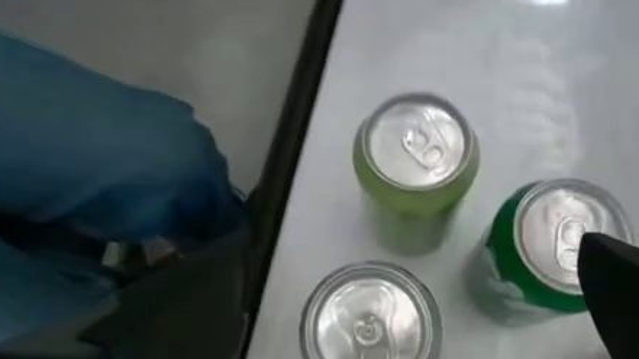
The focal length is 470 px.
Estimate the camera's range to the surface at (396, 29). Tell me briefly.
Answer:
Depth: 411 mm.
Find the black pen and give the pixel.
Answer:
I can't answer that: there isn't a black pen in the photo.
The surface at (123, 47) further away than the light green can? (yes/no)
Answer:
Yes
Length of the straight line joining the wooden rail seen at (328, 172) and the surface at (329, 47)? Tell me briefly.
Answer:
This photo doesn't show any wooden rail.
Find the distance between the surface at (142, 16) and the camera. Tell me briefly.
Answer:
Close to 479 mm.
Locate a dark green can with one point.
Answer:
(539, 252)
